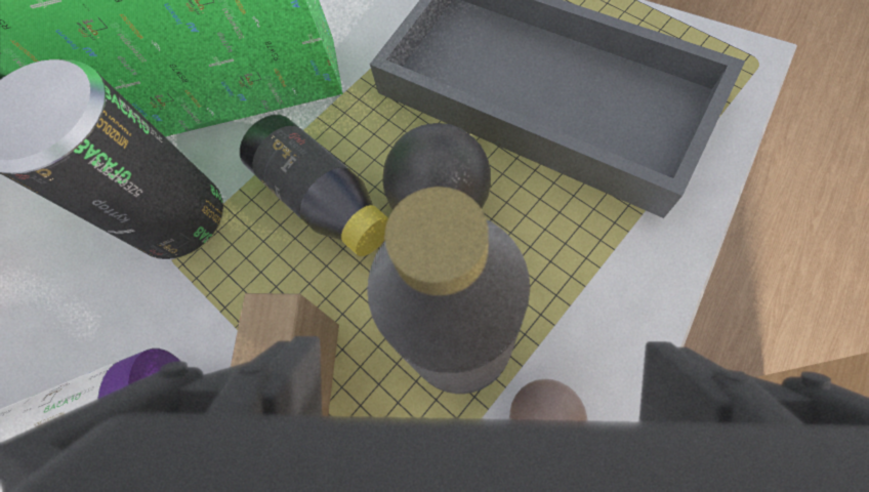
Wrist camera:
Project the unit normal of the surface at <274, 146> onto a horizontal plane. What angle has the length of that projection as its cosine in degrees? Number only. 84
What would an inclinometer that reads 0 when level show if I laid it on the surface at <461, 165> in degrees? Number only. 35
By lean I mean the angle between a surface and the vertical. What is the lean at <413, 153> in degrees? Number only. 70
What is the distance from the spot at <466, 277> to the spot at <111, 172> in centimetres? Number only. 20.7
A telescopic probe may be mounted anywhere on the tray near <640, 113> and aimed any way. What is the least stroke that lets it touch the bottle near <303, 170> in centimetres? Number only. 6.6
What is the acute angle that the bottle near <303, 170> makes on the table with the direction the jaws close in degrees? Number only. 43
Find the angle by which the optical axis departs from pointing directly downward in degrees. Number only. 23
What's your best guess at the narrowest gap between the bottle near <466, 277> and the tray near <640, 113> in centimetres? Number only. 10.1
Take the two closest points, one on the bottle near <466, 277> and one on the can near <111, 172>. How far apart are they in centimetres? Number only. 15.1
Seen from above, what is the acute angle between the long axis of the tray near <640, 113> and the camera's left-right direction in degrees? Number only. 31
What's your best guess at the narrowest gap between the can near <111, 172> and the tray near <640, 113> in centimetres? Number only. 13.7
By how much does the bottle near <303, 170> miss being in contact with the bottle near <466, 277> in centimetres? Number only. 4.7
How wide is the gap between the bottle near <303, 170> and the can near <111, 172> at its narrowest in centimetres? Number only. 2.6
